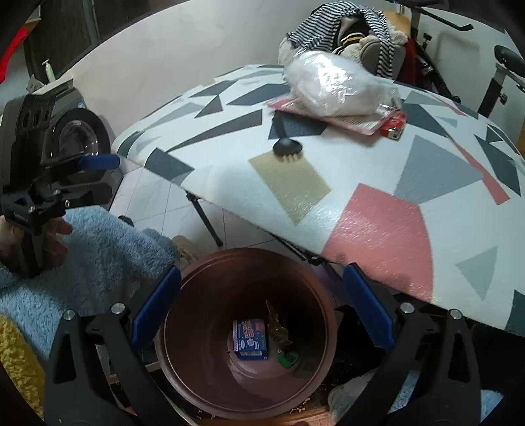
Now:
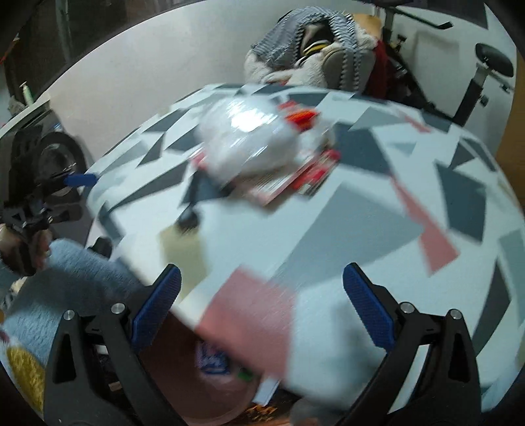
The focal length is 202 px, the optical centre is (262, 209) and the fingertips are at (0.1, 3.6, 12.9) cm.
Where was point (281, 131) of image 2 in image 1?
[371, 81]
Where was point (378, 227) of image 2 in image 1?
[454, 167]
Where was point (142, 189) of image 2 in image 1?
[210, 131]
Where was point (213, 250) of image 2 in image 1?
[326, 171]
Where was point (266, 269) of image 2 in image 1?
[385, 188]
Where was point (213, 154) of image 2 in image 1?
[309, 92]
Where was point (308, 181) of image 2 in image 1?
[392, 128]
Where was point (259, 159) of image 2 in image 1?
[357, 99]
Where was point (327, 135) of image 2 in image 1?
[393, 100]
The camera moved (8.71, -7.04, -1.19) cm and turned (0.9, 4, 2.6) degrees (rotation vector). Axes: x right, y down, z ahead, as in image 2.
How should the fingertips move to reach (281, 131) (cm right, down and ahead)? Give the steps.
Same point in image 1: (371, 81)
Lens distortion: too large to triangulate
Depth ≈ 19.1 cm
Right of the camera ≈ 1.8 cm
Down from the camera ≈ -7.9 cm
From the fingertips = (right, down, depth) − fingertips = (1.8, -7.9, 19.1) − (0.1, 3.6, 12.9) = (1.7, -11.5, 6.2) cm
Is that point where the fingertips would close? no
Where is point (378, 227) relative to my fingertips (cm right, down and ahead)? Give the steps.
Same point in image 1: (454, 167)
Lens distortion: too large to triangulate
Depth ≈ 16.8 cm
Right of the camera ≈ 10.9 cm
Down from the camera ≈ 1.7 cm
From the fingertips = (right, down, depth) − fingertips = (10.9, 1.7, 16.8) − (0.1, 3.6, 12.9) = (10.8, -1.9, 3.9) cm
Is that point where the fingertips would close? no
